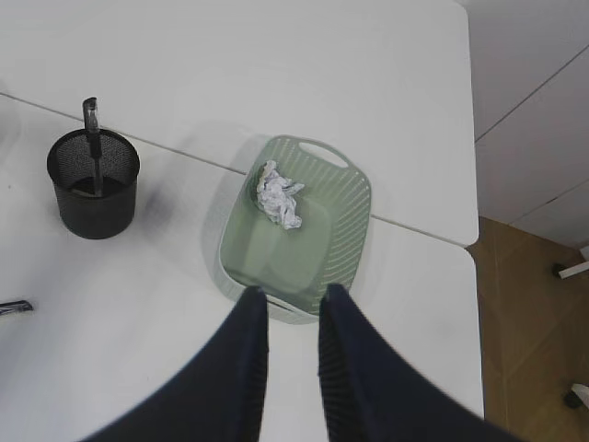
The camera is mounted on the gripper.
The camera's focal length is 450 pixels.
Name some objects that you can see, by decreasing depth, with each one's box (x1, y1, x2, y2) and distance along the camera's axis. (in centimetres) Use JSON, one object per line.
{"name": "green plastic basket", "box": [217, 135, 371, 323], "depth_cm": 57.7}
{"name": "crumpled white plastic wrapper", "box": [257, 160, 305, 229], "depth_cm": 55.7}
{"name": "black mesh pen holder", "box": [47, 129, 140, 239], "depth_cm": 43.7}

